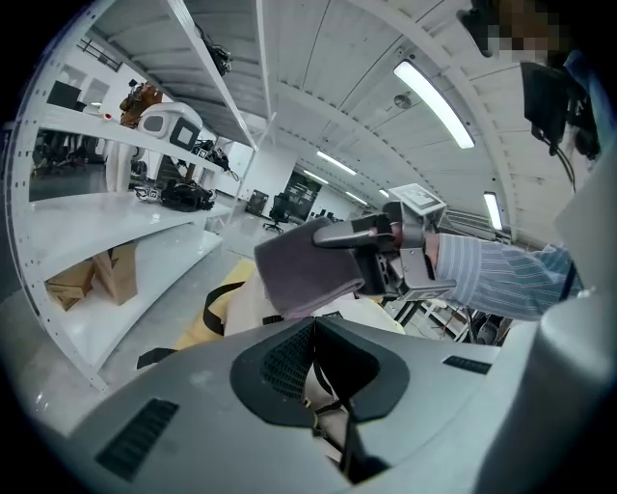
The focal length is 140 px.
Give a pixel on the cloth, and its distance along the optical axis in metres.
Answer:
(300,271), 0.198 metres

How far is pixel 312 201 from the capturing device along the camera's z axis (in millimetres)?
5296

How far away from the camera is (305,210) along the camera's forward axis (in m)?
5.326

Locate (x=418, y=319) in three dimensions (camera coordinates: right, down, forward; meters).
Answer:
(2.395, 1.632, 2.637)

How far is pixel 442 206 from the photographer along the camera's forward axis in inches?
6.25

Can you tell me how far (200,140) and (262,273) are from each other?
3.975 feet

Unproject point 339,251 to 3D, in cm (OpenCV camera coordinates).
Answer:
(3.9, 0.6, 19.8)

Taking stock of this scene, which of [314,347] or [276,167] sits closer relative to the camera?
[314,347]

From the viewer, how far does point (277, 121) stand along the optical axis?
3.173 m

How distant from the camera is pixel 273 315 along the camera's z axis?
0.622ft

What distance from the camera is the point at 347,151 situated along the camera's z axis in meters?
3.472

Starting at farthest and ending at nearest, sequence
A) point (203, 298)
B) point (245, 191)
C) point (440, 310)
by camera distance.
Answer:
point (245, 191), point (440, 310), point (203, 298)

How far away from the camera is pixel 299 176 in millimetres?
5012

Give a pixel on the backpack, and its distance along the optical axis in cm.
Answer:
(242, 302), 20.8 cm

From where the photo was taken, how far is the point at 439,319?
281.1cm

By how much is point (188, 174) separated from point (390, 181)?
5887 millimetres

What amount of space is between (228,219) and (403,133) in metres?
3.117

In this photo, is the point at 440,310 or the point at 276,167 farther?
the point at 276,167

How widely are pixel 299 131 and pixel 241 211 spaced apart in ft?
9.899
